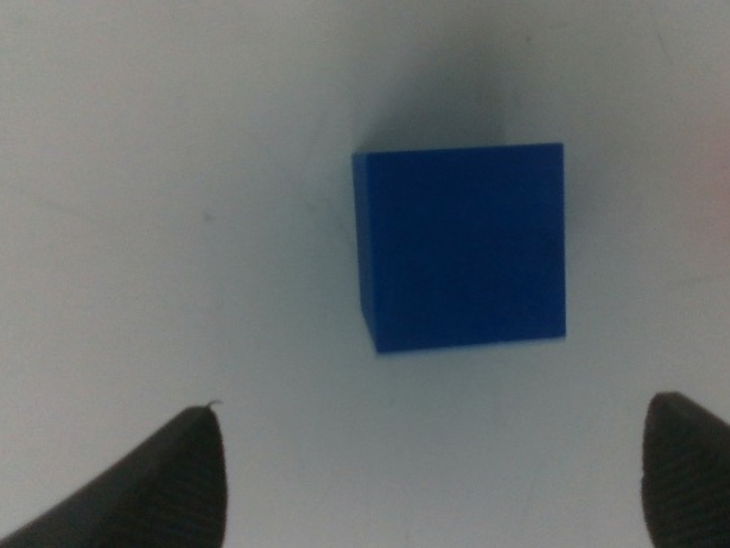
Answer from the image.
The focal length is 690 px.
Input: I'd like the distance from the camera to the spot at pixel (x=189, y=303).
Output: roughly 216 millimetres
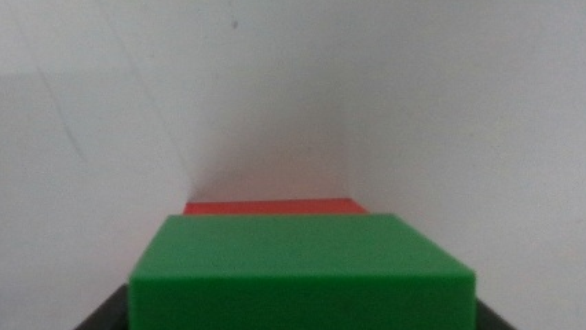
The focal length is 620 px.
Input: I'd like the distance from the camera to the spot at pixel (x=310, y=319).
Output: roughly 91 millimetres
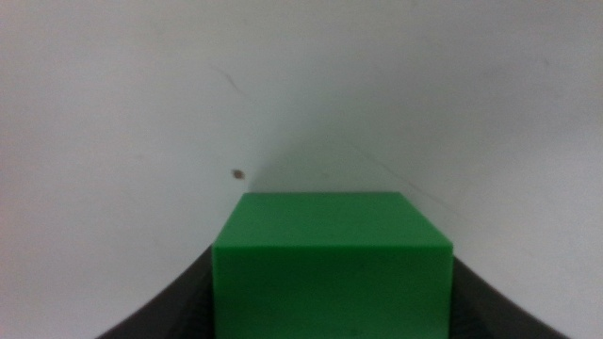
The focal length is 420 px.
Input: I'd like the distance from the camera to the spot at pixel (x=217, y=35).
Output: roughly 125 millimetres
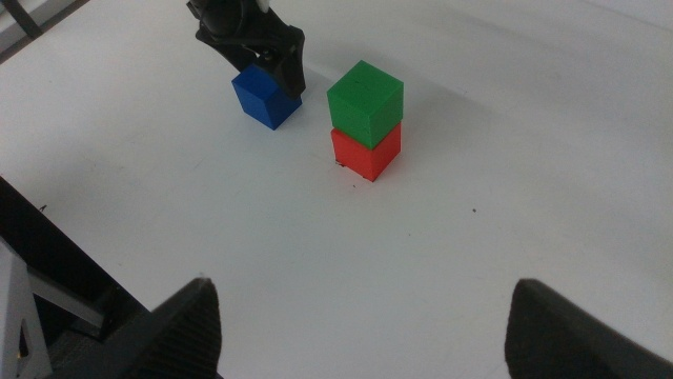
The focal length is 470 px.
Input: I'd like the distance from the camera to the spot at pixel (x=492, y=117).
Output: roughly 520 millimetres
